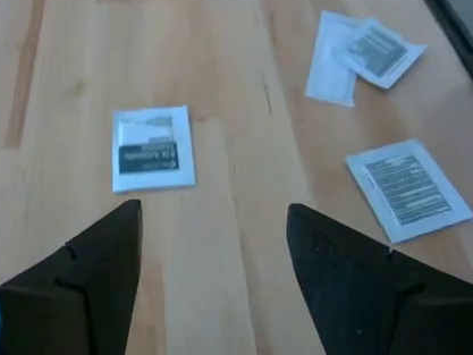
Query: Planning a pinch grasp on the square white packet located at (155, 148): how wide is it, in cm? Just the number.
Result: 4.9
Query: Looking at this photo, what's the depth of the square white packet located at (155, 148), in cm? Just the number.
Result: 23.2
